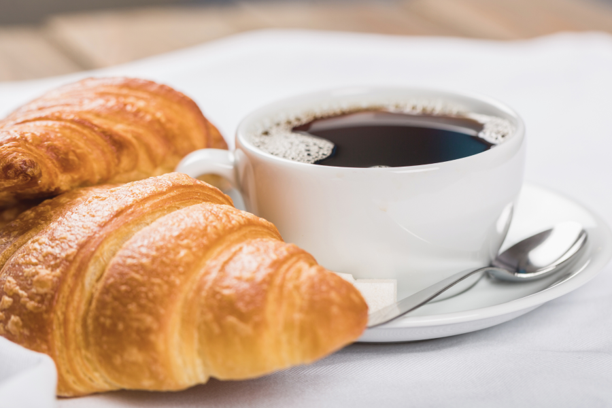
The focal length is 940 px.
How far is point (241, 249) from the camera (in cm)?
23.9
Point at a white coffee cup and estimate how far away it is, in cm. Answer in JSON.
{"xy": [380, 199], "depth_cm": 26.6}
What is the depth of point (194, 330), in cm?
23.1
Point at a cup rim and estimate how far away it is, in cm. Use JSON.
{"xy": [375, 92], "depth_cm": 33.7}
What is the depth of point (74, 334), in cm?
23.7
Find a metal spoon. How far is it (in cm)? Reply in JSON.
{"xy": [504, 266], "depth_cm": 29.4}
